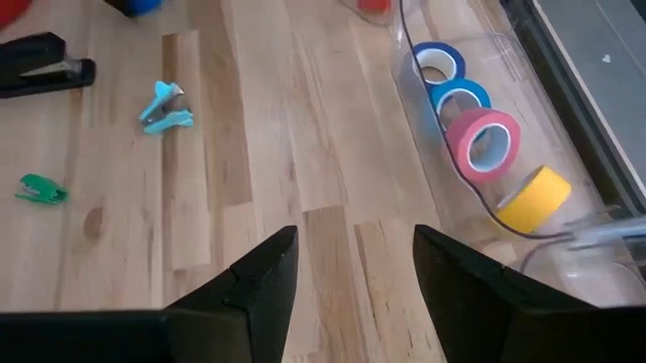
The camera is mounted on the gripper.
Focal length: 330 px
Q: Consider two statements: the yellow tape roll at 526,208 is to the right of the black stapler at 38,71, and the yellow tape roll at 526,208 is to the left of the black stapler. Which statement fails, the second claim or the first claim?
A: The second claim.
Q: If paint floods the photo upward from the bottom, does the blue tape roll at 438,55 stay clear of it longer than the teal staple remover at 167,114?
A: Yes.
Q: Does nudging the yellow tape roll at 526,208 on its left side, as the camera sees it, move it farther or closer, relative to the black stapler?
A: Farther.
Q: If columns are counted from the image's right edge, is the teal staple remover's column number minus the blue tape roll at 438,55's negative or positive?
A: Positive.
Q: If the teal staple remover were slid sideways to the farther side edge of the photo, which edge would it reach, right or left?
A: Right.
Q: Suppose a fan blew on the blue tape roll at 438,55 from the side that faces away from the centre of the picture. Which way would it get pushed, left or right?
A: Left.
